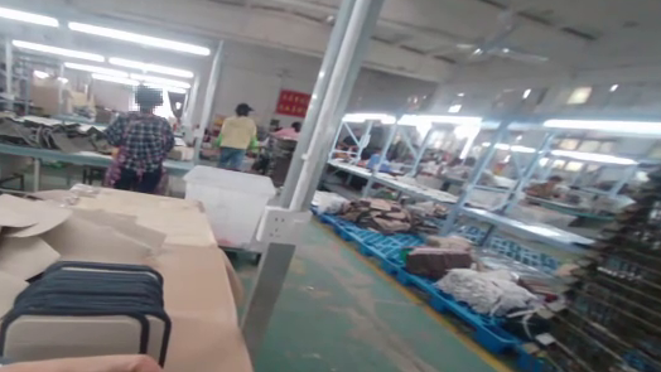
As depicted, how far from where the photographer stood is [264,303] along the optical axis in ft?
2.537

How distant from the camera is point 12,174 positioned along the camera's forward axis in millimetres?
3508

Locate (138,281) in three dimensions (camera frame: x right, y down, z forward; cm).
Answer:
(-24.5, 16.3, 45.7)

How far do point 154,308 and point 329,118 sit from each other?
48.8 centimetres

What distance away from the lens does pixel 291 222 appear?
72.5cm

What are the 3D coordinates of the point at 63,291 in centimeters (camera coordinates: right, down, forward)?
(-29.5, 15.4, 37.3)

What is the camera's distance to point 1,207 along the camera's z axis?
32.95 inches

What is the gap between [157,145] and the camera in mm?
2840

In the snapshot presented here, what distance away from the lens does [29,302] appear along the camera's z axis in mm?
343

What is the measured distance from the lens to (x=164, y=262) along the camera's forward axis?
45.49 inches

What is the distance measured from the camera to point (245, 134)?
6187 millimetres

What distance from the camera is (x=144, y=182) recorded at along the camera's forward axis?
296.1cm

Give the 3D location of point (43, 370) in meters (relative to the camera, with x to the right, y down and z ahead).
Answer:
(-0.159, 0.136, 0.175)
